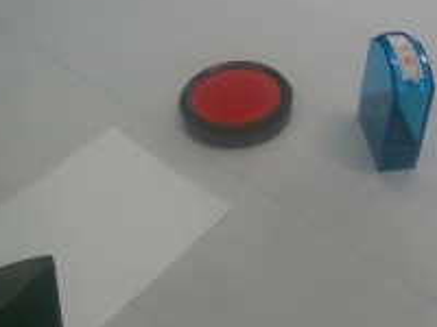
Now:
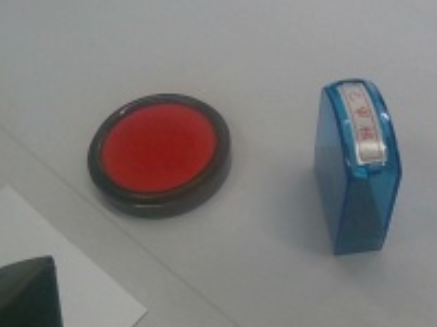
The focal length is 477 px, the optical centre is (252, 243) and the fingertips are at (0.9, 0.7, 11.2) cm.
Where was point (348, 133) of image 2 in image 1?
[396, 65]
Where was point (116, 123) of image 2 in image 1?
[203, 78]
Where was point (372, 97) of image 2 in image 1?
[413, 43]
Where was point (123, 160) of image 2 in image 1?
[208, 103]
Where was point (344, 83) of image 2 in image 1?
[388, 35]
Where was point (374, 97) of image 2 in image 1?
[414, 44]
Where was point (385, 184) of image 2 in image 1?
[422, 98]
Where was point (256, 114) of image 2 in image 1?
[309, 79]
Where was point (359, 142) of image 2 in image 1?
[403, 66]
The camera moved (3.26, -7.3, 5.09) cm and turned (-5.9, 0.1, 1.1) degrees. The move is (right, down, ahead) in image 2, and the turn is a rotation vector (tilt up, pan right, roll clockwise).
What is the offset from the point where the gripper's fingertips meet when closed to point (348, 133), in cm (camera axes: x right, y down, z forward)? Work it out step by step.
Same point in image 1: (396, 65)
Lens distortion: small
Without the rotation = (396, 65) rotated by (5.9, -0.1, -1.1) degrees = (398, 4)
Shift in y = 4 - 133 = -129 px
Pixels from centre = 4 - 243 = -239 px
Depth = (focal length · move down - pixels from centre · move ahead) / shift = (477 · (-7.3) - (-239) · 5.09) / (-129) = (-3482.1 - (-1216.51)) / (-129) = -2265.59 / (-129) = 17.6 cm
Right of the camera = (x - centre x) · depth / focal length = (348 - 252) · 17.6 / 477 = 3.5 cm
Down from the camera = (y - centre y) · depth / focal length = (133 - 243) · 17.6 / 477 = -4.1 cm
From the fingertips = (right, down, depth) - fingertips = (3.5, -4.1, 17.6) - (0.9, 0.7, 11.2) = (2.6, -4.8, 6.4) cm
Between the fingers? no
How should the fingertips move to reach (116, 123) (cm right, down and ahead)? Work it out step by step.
Same point in image 1: (203, 78)
Lens distortion: small
Without the rotation = (203, 78) rotated by (5.9, -0.1, -1.1) degrees = (196, 22)
Shift in y = 22 - 123 = -101 px
Pixels from centre = 22 - 243 = -221 px
Depth = (focal length · move down - pixels from centre · move ahead) / shift = (477 · (-7.3) - (-221) · 5.09) / (-101) = (-3482.1 - (-1124.89)) / (-101) = -2357.21 / (-101) = 23.3 cm
Right of the camera = (x - centre x) · depth / focal length = (116 - 252) · 23.3 / 477 = -6.6 cm
Down from the camera = (y - centre y) · depth / focal length = (123 - 243) · 23.3 / 477 = -5.9 cm
From the fingertips = (right, down, depth) - fingertips = (-6.6, -5.9, 23.3) - (0.9, 0.7, 11.2) = (-7.5, -6.6, 12.1) cm
Between the fingers? no
